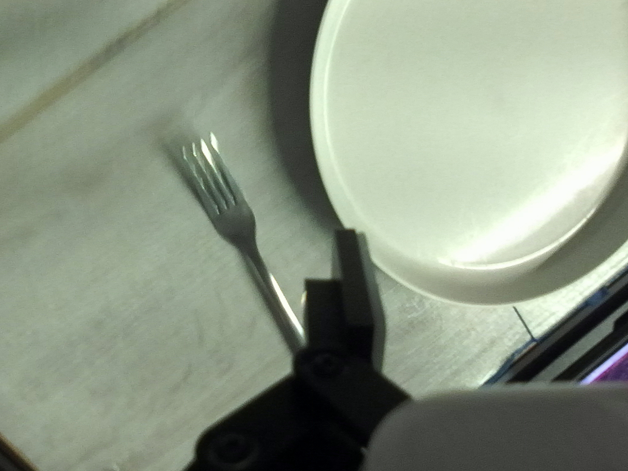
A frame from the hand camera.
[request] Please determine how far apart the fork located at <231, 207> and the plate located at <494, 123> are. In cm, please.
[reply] 16.8 centimeters
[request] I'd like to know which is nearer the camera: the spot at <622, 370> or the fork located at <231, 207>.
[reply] the fork located at <231, 207>
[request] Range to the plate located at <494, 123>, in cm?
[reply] 36.8 centimeters
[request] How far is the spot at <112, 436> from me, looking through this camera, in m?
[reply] 0.342 meters
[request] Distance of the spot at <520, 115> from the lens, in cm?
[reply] 37.3 centimeters
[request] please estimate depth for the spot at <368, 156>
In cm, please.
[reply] 34.9 centimeters
